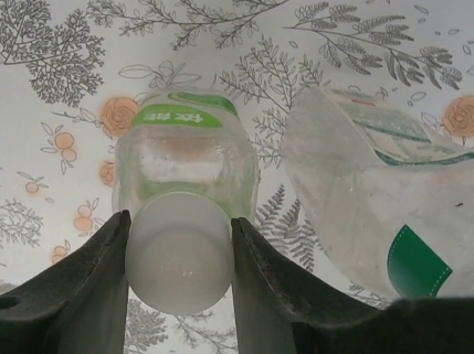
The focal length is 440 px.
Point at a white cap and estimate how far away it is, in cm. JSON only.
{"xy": [180, 250], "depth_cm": 12.7}
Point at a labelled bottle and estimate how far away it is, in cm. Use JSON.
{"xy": [186, 179], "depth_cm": 16.7}
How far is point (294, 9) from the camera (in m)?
0.251
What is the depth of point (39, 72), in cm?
26.9
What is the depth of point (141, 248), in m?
0.129
